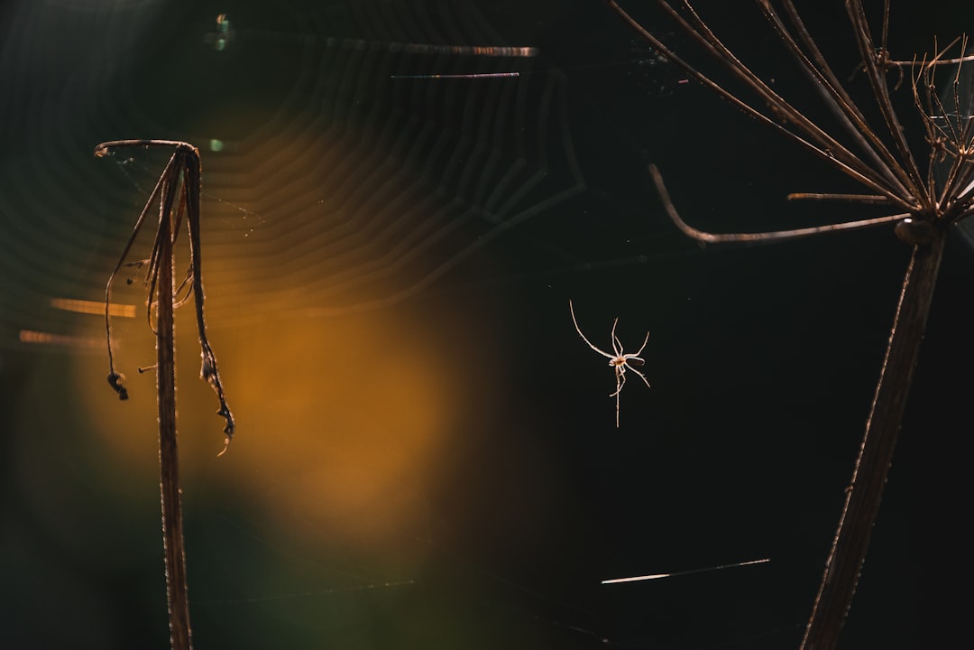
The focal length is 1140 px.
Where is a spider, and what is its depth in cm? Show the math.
Position in the image: (617, 358)
Edge pixels: (570, 301), (647, 387)
Span in the image = √((647 - 570)² + (387 - 301)²) = 115 px
Real span ≈ 1.6 cm
Distance from the camera = focal length × real span / span in the image = 1140 × 1.6 / 115 = 15.9 cm
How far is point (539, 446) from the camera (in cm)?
19.4
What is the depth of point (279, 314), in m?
0.227
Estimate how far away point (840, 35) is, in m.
0.146
